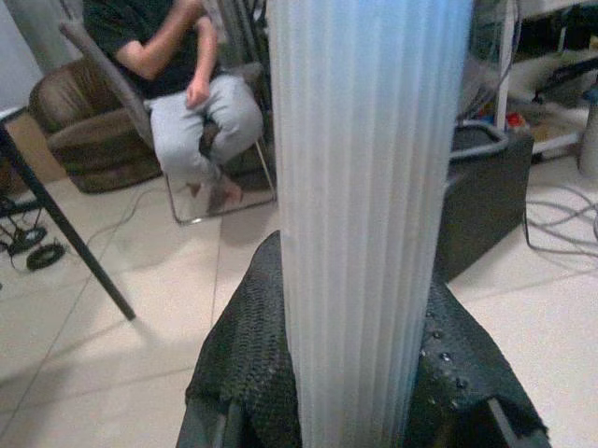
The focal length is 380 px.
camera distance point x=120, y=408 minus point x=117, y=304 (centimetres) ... -20.4
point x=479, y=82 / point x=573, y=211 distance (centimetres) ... 56.4
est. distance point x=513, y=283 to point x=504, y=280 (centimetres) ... 2.3
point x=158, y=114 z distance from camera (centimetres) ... 134.7
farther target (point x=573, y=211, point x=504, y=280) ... point x=573, y=211
